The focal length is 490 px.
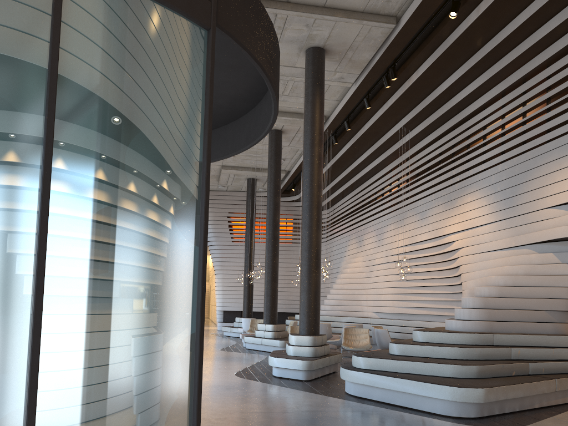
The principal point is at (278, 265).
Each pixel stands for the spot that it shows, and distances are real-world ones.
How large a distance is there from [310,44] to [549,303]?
19.7 feet

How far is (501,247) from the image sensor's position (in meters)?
8.79

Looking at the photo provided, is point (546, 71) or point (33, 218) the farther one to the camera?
point (546, 71)

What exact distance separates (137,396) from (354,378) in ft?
17.3

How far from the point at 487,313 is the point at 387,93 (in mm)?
5741

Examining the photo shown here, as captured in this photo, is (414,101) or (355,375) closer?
(355,375)

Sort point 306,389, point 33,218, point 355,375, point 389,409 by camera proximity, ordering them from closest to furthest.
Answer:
point 33,218 → point 389,409 → point 355,375 → point 306,389

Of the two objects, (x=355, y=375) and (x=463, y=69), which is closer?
(x=355, y=375)

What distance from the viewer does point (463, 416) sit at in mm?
5588

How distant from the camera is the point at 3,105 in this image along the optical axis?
1.54 metres

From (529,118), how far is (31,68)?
8.65 metres

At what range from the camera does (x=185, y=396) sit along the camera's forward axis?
1.91 m

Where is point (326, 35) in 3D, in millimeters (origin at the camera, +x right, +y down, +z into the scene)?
(862, -4075, 8659)

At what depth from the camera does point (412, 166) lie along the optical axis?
12836 mm

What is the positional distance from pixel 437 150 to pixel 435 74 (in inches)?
93.0

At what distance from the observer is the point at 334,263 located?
19.3 metres

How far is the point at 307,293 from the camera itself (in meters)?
8.69

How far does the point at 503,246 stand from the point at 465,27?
3.73 metres

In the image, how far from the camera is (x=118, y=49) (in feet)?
5.77

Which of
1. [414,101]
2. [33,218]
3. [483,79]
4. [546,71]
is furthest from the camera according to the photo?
[414,101]

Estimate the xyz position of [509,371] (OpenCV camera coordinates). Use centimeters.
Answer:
(304, 139, 644)

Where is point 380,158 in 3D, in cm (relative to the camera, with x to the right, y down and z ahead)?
(294, -308, 1402)

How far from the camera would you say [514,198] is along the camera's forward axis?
8545mm
